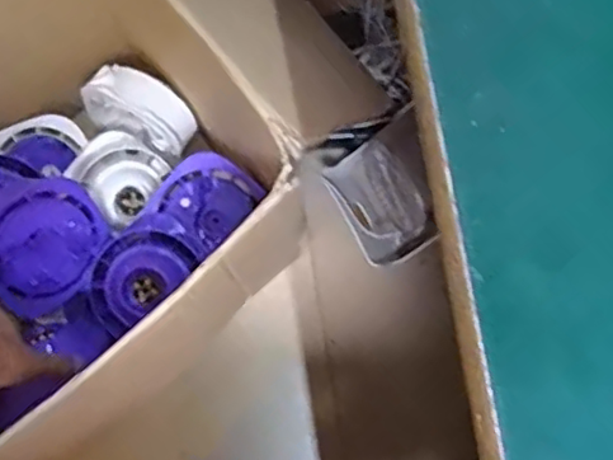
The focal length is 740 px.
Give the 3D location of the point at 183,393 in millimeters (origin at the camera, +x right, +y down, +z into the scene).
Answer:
(-161, 213, 967)

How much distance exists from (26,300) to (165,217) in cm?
18.0

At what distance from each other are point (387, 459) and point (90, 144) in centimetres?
55.1

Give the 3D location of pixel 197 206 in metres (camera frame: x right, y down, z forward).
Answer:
(-0.128, -0.027, 0.876)

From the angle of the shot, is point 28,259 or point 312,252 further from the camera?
point 312,252

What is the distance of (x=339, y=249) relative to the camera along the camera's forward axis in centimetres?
98.9

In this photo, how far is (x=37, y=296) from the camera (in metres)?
0.840

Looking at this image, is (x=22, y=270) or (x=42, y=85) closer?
(x=22, y=270)

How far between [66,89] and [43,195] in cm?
18.7

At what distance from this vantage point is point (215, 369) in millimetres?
974

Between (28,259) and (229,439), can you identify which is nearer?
(28,259)

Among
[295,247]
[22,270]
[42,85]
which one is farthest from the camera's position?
[295,247]

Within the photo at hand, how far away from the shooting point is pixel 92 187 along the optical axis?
2.935 feet

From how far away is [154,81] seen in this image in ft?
3.054

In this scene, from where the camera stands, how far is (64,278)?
2.790ft

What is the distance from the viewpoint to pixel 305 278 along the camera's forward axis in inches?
39.35

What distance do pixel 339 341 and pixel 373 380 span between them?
0.069 m

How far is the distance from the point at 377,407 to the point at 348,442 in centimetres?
6.1

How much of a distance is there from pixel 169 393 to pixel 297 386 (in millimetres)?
167

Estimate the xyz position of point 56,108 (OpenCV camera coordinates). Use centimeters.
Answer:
(-32.0, -15.5, 95.9)

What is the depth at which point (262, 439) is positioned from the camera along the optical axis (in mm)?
960

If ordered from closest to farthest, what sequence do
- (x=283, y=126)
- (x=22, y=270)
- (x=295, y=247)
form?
(x=283, y=126) → (x=22, y=270) → (x=295, y=247)

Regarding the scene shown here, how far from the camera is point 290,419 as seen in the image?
96.5 cm
